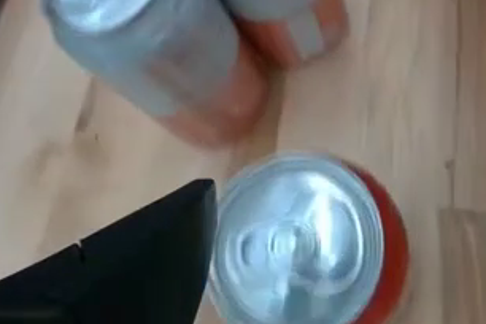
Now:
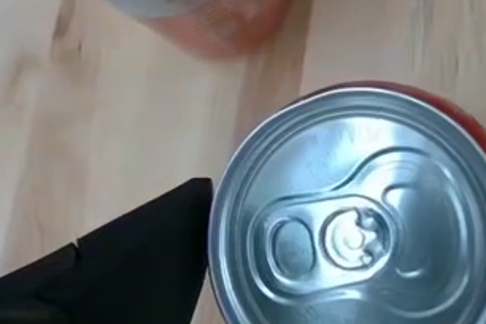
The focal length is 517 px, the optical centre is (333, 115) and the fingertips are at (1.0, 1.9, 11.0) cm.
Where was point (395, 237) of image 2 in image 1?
[314, 247]
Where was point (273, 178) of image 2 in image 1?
[243, 210]
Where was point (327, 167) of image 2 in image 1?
[276, 205]
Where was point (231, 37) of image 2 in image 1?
[219, 131]
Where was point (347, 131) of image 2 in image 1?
[288, 183]
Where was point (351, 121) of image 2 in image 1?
[291, 177]
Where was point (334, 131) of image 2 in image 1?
[281, 183]
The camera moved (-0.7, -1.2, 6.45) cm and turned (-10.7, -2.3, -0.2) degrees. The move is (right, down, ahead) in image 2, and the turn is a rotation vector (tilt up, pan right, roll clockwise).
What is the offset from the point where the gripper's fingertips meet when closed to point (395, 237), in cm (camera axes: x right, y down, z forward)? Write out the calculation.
Match in image 1: (314, 247)
Lens distortion: small
Corrected for the turn = (314, 247) rotated by (10.7, 2.3, 0.2) degrees = (335, 148)
Shift in y = 148 - 237 = -89 px
Pixels from centre = 148 - 115 = 33 px
Depth = (focal length * move down - pixels from centre * move ahead) / shift = (517 * (-1.2) - 33 * 6.45) / (-89) = (-620.4 - 212.85) / (-89) = -833.25 / (-89) = 9.4 cm
Right of the camera = (x - centre x) * depth / focal length = (395 - 333) * 9.4 / 517 = 1.1 cm
Down from the camera = (y - centre y) * depth / focal length = (237 - 115) * 9.4 / 517 = 2.2 cm
From the fingertips = (right, down, depth) - fingertips = (1.1, 2.2, 9.4) - (1.0, 1.9, 11.0) = (0.1, 0.3, -1.6) cm
Between the fingers? yes
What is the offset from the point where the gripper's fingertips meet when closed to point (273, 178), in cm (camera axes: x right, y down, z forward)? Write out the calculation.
Match in image 1: (243, 210)
Lens distortion: small
Corrected for the turn = (243, 210) rotated by (10.7, 2.3, 0.2) degrees = (265, 112)
Shift in y = 112 - 178 = -66 px
Pixels from centre = 112 - 115 = -3 px
Depth = (focal length * move down - pixels from centre * move ahead) / shift = (517 * (-1.2) - (-3) * 6.45) / (-66) = (-620.4 - (-19.35)) / (-66) = -601.05 / (-66) = 9.1 cm
Right of the camera = (x - centre x) * depth / focal length = (273 - 333) * 9.1 / 517 = -1.1 cm
Down from the camera = (y - centre y) * depth / focal length = (178 - 115) * 9.1 / 517 = 1.1 cm
From the fingertips = (right, down, depth) - fingertips = (-1.1, 1.1, 9.1) - (1.0, 1.9, 11.0) = (-2.1, -0.8, -1.9) cm
Between the fingers? maybe
